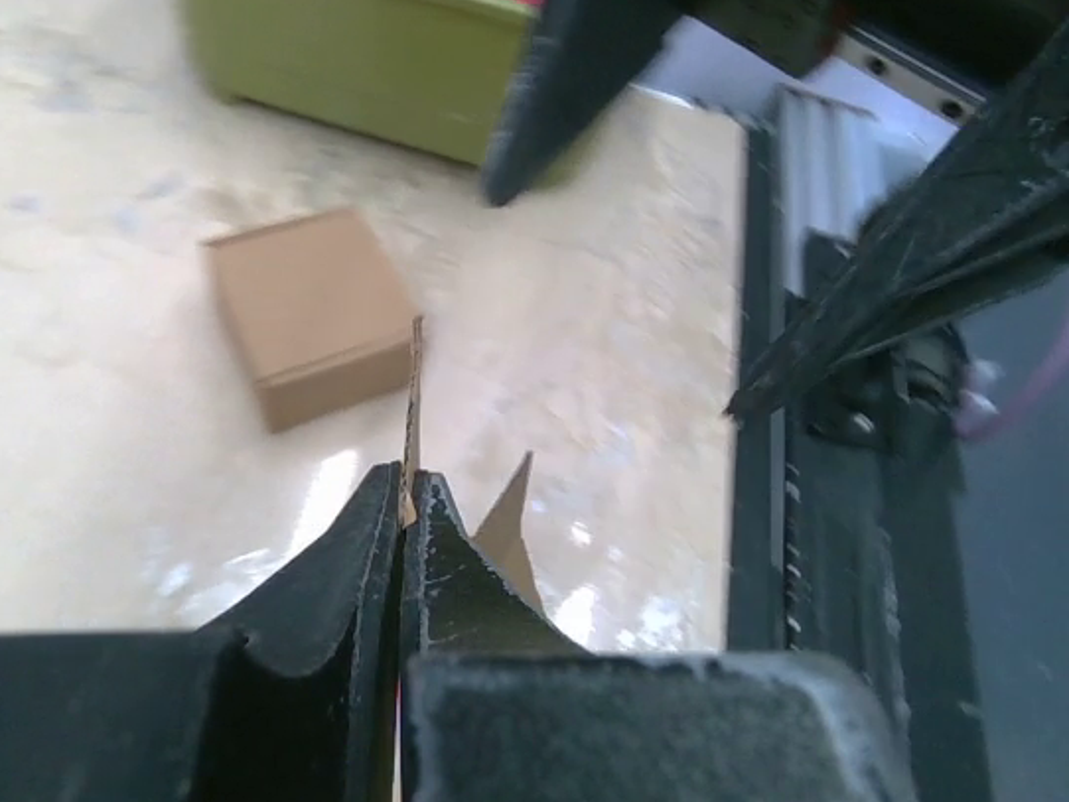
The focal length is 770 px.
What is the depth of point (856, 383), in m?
0.552
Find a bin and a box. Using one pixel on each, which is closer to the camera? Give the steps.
Bin: at (356, 44), depth ≈ 52.7 cm
Box: at (316, 312), depth ≈ 45.4 cm
Comparison: 45.4 < 52.7
Closer: box
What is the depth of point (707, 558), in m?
0.475
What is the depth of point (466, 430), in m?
0.497
